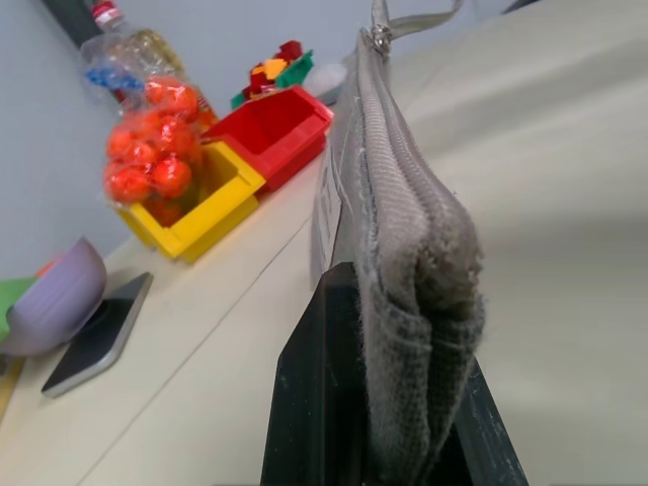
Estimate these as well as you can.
**What's the distance to the spot at pixel (x=389, y=213) from the camera position? (in inches) Reply in plain English.**
Maybe 2.4 in.

**In this picture, how far from the camera is the spot at pixel (x=25, y=310)? (in inches) Reply in plain English.**
That's 13.0 in.

**Let me know the depth of the spot at pixel (x=398, y=135). (in inches) Reply in plain English.**
It's 3.1 in away.

**Which one is closer to the lens, the spot at pixel (x=160, y=206) or the spot at pixel (x=123, y=280), in this image? Reply in plain English.**
I'd say the spot at pixel (x=160, y=206).

